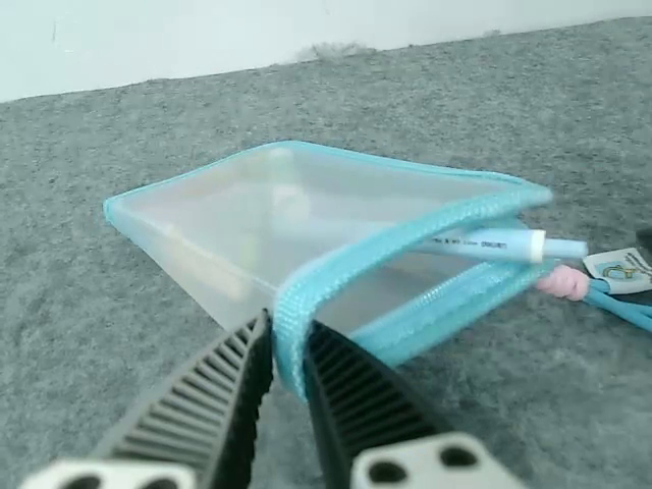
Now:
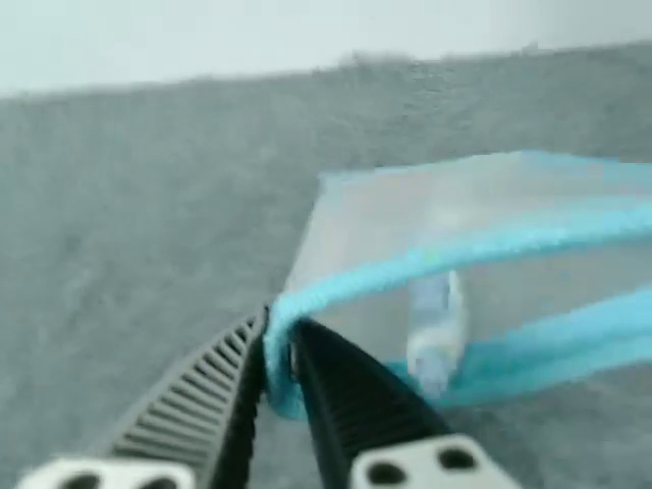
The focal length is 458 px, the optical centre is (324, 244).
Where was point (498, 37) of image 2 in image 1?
[454, 28]
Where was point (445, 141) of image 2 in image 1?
[406, 129]
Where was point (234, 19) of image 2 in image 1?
[188, 17]
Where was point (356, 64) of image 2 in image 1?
[315, 59]
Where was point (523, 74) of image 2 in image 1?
[479, 63]
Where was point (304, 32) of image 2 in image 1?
[260, 28]
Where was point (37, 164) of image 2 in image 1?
out of view
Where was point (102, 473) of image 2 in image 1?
on the gripper
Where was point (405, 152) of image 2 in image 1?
[367, 142]
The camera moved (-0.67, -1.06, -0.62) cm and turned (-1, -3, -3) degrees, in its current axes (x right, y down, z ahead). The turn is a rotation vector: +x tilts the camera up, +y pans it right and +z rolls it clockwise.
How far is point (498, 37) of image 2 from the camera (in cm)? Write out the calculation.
Match in image 1: (454, 28)
Lens distortion: small
Corrected for the turn = (454, 28) rotated by (1, 3, 3) degrees = (493, 22)
Parallax in y = 22 - 37 = -15 px
Pixels from centre = 22 - 244 = -222 px
Depth = (focal length × move down - pixels from centre × move ahead) / parallax = (458 × (-1.06) - (-222) × (-0.62)) / (-15) = (-485.48 - 137.64) / (-15) = -623.12 / (-15) = 41.5 cm
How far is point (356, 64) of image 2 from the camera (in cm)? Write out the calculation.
Match in image 1: (315, 59)
Lens distortion: small
Corrected for the turn = (315, 59) rotated by (1, 3, 3) degrees = (349, 50)
Parallax in y = 50 - 64 = -14 px
Pixels from centre = 50 - 244 = -194 px
Depth = (focal length × move down - pixels from centre × move ahead) / parallax = (458 × (-1.06) - (-194) × (-0.62)) / (-14) = (-485.48 - 120.28) / (-14) = -605.76 / (-14) = 43.3 cm
